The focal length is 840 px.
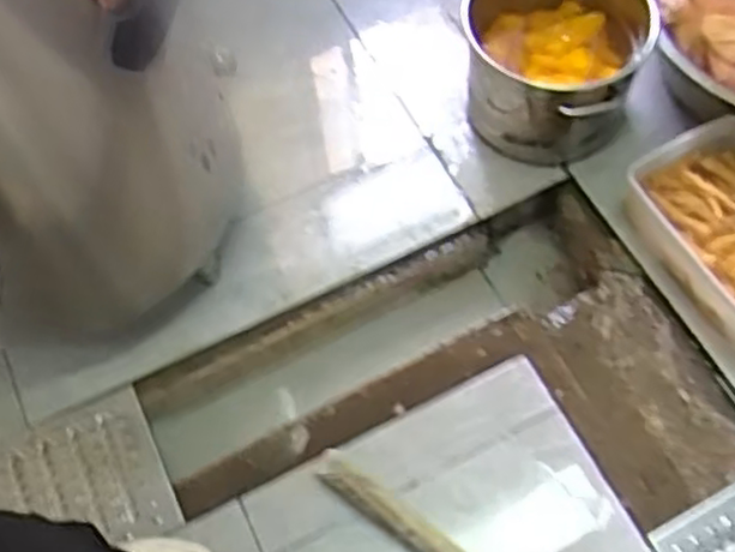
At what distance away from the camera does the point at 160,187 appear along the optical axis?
49.66 inches

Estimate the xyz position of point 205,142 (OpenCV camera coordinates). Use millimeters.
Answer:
(-238, -197, 1249)

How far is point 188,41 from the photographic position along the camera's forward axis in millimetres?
1210

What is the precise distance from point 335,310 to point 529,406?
1.168ft

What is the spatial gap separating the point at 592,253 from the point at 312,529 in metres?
0.692

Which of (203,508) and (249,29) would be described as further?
(249,29)

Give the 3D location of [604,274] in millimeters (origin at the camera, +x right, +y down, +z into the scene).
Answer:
(411, -3, 1448)

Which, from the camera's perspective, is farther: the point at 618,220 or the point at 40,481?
the point at 618,220

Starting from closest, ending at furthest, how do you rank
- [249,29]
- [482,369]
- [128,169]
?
[128,169] < [482,369] < [249,29]

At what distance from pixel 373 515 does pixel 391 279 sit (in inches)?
15.91

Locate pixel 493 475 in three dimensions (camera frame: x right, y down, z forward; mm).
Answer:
(188, 297, 1257)

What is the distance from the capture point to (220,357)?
1413 mm

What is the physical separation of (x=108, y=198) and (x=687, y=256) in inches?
36.43

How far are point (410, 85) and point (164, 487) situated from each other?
868 millimetres

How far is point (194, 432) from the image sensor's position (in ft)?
4.626

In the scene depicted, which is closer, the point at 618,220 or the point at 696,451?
the point at 696,451

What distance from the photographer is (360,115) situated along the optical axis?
1.640 metres

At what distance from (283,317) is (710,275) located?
2.321 ft

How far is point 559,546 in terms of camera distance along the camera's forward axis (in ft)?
3.929

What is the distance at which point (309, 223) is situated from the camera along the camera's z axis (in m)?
1.455

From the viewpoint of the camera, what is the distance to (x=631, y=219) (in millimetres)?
1435

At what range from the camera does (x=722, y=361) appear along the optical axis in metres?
1.369

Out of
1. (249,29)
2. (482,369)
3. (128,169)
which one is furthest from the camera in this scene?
(249,29)
